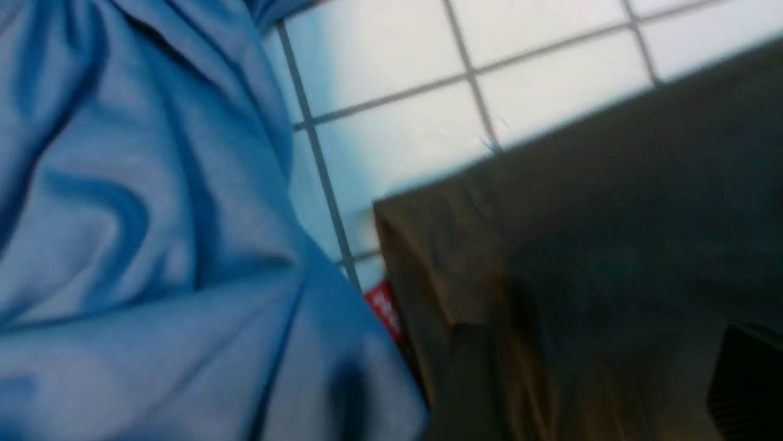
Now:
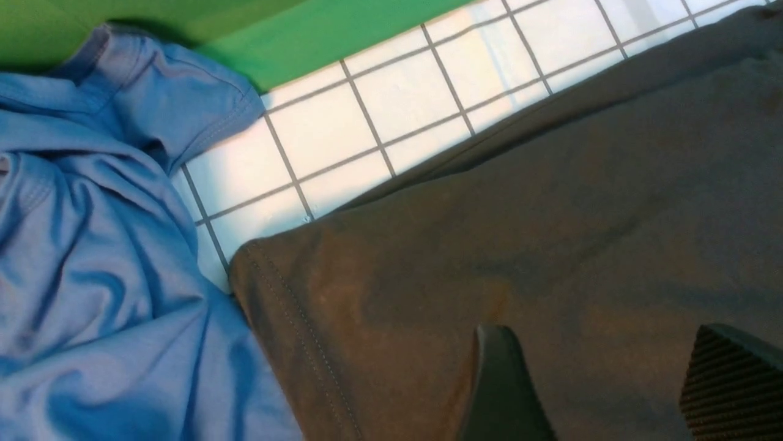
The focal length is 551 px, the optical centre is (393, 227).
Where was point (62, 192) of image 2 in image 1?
[50, 9]
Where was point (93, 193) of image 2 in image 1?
[111, 26]
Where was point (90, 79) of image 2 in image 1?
out of view
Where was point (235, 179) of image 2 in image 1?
[364, 56]
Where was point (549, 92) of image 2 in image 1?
out of view
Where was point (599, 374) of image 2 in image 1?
out of view
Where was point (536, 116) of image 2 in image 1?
out of view
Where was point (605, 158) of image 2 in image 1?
out of view
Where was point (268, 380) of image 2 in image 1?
[395, 437]
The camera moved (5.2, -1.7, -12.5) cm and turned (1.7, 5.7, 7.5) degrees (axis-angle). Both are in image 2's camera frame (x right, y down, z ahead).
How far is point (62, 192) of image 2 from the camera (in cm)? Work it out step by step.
Same point in image 1: (50, 9)
Lens distortion: small
Without the rotation = (50, 9) rotated by (-1.7, -5.7, -7.5) degrees = (-54, 65)
Disparity in y = 65 - 192 = -127 px
Pixels from centre = 65 - 227 = -162 px
Depth = (focal length * move down - pixels from centre * move ahead) / disparity = (551 * (-1.7) - (-162) * (-12.5)) / (-127) = (-936.7 - 2025) / (-127) = -2961.7 / (-127) = 23.3 cm
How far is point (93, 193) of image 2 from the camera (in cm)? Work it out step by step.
Same point in image 1: (111, 26)
Lens distortion: small
Without the rotation = (111, 26) rotated by (-1.7, -5.7, -7.5) degrees = (17, 77)
Disparity in y = 77 - 193 = -116 px
Pixels from centre = 77 - 227 = -150 px
Depth = (focal length * move down - pixels from centre * move ahead) / disparity = (551 * (-1.7) - (-150) * (-12.5)) / (-116) = (-936.7 - 1875) / (-116) = -2811.7 / (-116) = 24.2 cm
